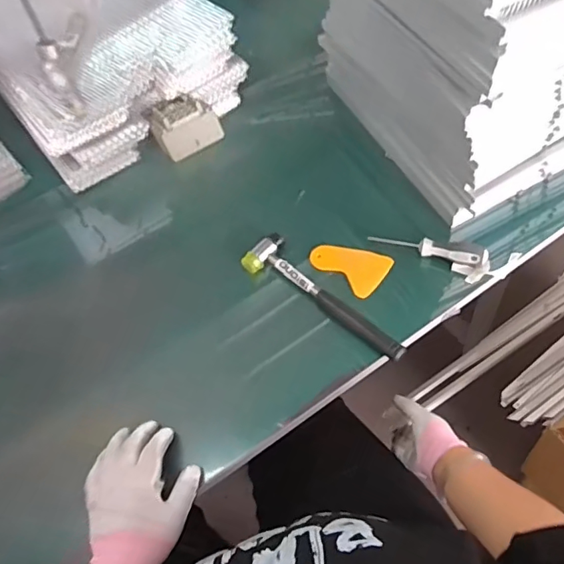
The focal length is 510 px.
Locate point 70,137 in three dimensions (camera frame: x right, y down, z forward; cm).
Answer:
(-26.1, -17.4, 78.6)

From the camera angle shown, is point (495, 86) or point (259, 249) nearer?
point (495, 86)

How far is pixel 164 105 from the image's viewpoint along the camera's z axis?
0.86 m

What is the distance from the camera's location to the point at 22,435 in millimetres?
1052

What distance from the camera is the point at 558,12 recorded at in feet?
1.48

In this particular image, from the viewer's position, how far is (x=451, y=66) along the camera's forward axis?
0.52 metres

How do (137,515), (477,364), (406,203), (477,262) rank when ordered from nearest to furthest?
(137,515) < (477,262) < (477,364) < (406,203)

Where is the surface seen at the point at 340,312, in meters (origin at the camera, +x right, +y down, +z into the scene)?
(0.078, 0.043, 0.643)

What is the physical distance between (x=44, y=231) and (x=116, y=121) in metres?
0.24

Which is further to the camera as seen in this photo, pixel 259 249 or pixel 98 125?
pixel 98 125

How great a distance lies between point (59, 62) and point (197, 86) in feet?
1.49

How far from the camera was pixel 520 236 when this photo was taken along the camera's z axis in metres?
0.75

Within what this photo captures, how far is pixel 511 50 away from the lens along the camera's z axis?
458mm

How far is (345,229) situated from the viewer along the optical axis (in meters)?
1.12

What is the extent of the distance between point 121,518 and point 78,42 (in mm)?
406

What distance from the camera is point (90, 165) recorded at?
82.4cm

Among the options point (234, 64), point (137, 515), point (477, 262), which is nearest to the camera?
point (137, 515)

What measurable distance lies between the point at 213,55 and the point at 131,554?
0.67m

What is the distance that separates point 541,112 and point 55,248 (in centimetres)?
77.5

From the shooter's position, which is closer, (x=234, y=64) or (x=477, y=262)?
(x=477, y=262)

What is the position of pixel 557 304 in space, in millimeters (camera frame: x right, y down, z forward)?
(459, 36, 794)

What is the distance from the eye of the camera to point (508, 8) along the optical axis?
43.0cm

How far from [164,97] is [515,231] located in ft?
1.82
